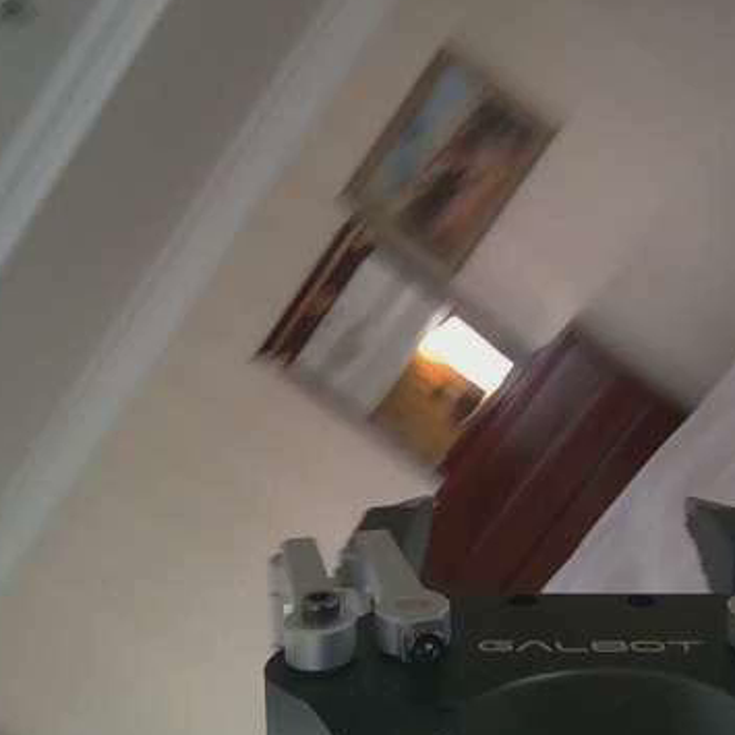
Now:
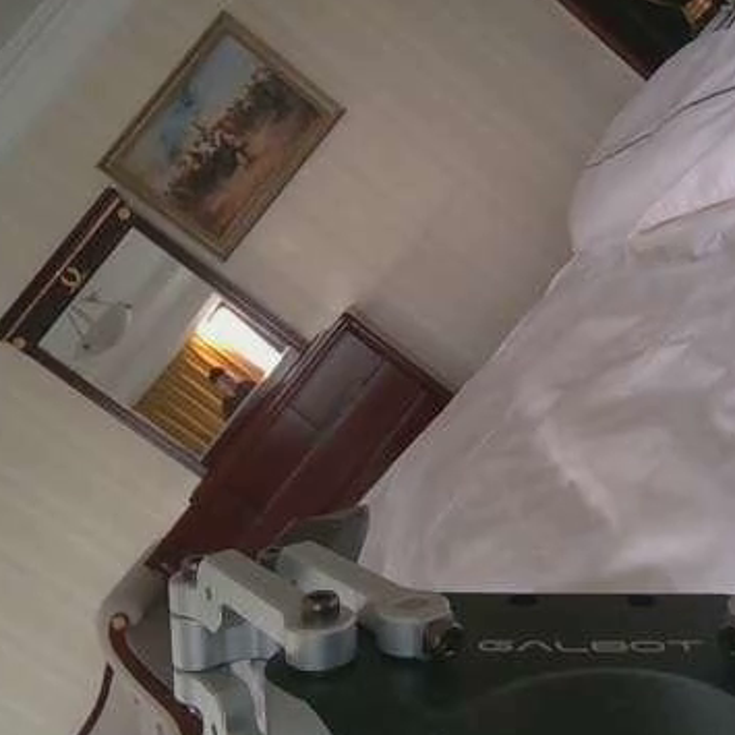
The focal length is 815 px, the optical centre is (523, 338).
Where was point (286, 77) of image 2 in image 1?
[504, 100]
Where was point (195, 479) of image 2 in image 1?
[430, 487]
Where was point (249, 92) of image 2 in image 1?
[470, 117]
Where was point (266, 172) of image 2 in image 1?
[487, 193]
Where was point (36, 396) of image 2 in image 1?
[292, 409]
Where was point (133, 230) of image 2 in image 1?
[373, 252]
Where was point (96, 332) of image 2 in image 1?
[343, 344]
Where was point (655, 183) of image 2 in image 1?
out of view
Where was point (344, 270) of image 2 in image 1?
[565, 283]
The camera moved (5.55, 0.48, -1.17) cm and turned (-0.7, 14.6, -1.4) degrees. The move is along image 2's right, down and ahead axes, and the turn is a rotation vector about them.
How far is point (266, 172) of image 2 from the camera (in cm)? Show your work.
Match in image 1: (487, 193)
Lens distortion: small
Without the rotation = (487, 193) rotated by (0.7, -14.6, 1.4) degrees = (275, 172)
Disparity in x = 275 - 266 = 9 px, too small to triangulate
Depth ≈ 330.1 cm
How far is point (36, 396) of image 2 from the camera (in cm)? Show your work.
Match in image 1: (292, 409)
Lens distortion: small
Without the rotation = (292, 409) rotated by (0.7, -14.6, 1.4) degrees = (43, 398)
Disparity in x = 43 - 36 = 7 px, too small to triangulate
Depth ≈ 322.5 cm
